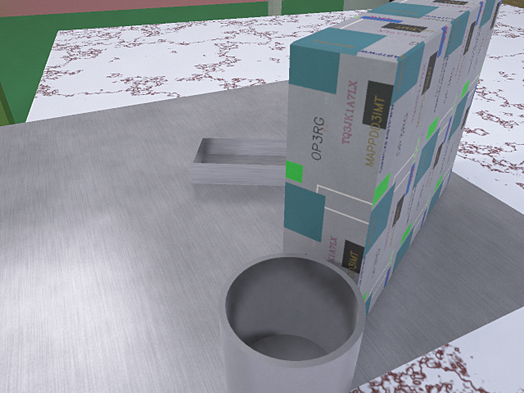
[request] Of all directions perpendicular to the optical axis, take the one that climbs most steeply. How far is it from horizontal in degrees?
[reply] 56°
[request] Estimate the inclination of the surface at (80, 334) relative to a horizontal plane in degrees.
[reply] 0°
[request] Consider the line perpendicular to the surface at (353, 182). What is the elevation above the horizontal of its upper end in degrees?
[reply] 0°
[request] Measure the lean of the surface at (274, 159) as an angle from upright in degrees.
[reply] 88°
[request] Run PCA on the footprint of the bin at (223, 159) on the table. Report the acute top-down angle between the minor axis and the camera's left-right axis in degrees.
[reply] 87°
